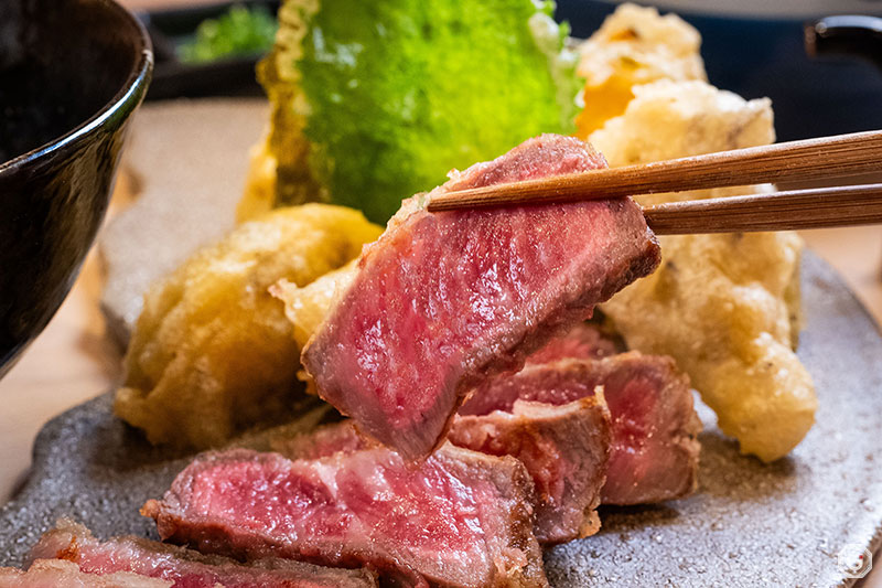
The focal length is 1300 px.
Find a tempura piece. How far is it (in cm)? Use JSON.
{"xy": [717, 274], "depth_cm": 25.8}
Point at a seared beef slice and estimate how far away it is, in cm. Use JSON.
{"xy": [364, 514], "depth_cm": 21.9}
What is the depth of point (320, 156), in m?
0.296
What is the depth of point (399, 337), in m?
0.207
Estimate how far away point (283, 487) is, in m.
0.227
